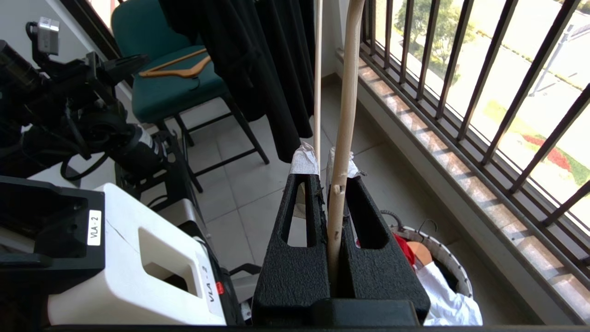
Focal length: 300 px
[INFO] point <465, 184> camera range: 106.7 centimeters.
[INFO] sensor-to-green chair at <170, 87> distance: 120.2 centimeters.
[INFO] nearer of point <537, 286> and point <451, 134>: Point <537, 286>.
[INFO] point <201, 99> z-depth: 121.8 centimeters.
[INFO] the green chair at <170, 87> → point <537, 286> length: 144.3 centimeters.
